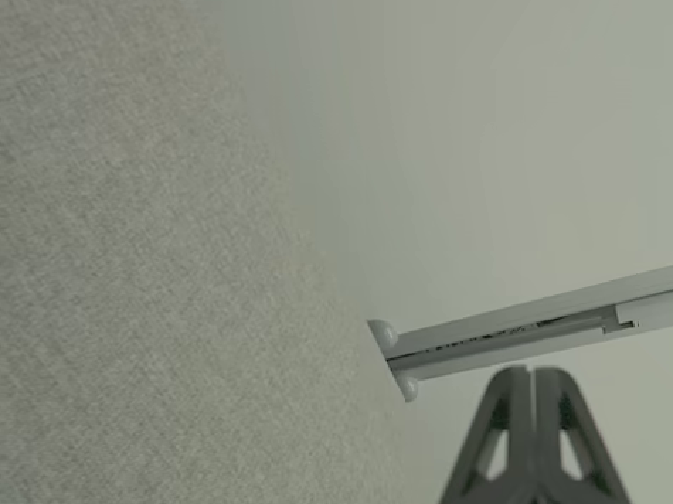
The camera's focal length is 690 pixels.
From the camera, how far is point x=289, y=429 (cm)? About 30.2 cm
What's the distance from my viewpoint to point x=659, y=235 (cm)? About 67.7 cm
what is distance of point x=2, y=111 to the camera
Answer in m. About 0.229 m
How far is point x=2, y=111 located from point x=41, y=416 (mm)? About 87 mm
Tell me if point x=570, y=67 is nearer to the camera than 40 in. Yes
